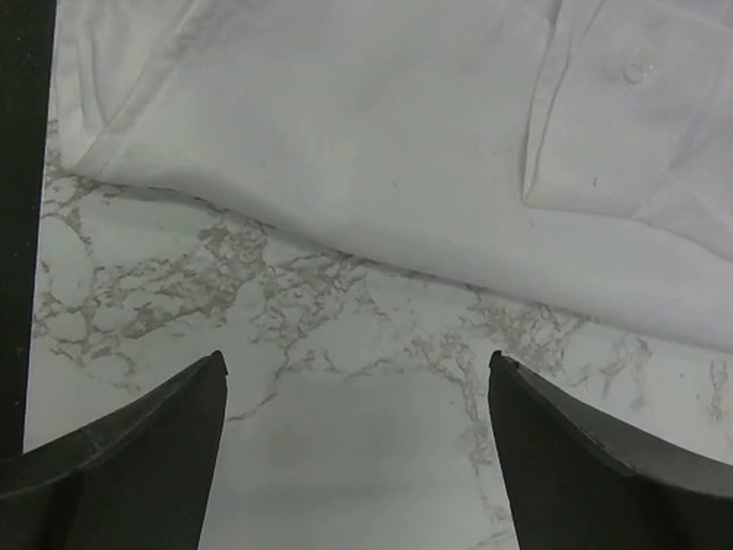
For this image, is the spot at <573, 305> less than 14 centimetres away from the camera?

No.

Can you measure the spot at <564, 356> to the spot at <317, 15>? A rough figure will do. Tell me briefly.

roughly 15 centimetres

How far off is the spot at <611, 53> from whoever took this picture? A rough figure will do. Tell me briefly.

Roughly 19 centimetres from the viewpoint.

